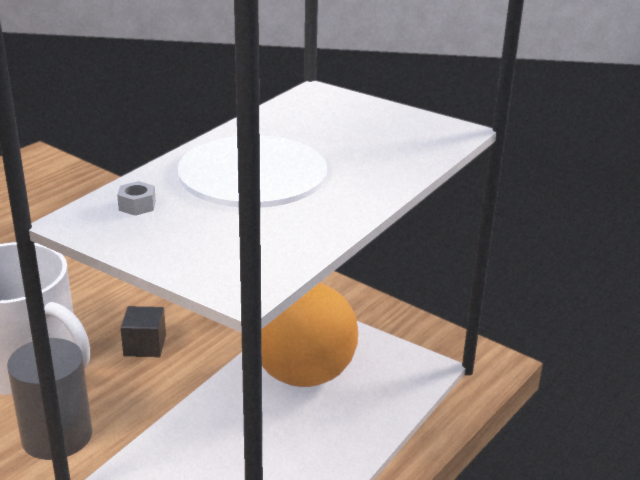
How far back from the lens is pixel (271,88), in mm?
3491

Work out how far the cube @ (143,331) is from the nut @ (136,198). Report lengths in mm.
236

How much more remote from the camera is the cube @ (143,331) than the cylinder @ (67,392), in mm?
107

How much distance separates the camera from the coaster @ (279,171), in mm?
559

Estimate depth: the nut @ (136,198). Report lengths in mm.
512

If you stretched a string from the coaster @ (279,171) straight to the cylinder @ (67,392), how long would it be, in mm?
210

